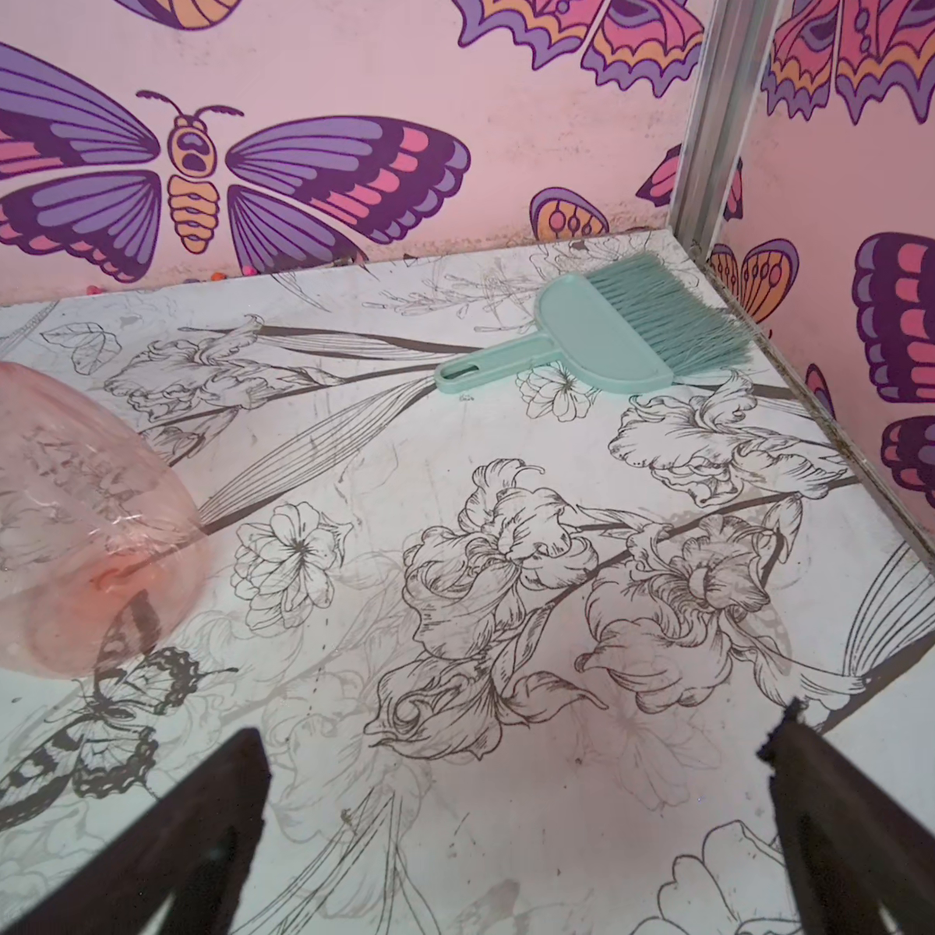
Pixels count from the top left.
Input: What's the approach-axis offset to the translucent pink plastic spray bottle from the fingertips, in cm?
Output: 7.5 centimetres
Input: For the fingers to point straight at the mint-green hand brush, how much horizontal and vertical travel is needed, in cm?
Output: right by 6.8 centimetres, up by 0.3 centimetres
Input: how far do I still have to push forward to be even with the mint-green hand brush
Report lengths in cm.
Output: 27.7 centimetres
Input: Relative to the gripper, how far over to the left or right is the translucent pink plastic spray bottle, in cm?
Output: left by 15.9 centimetres
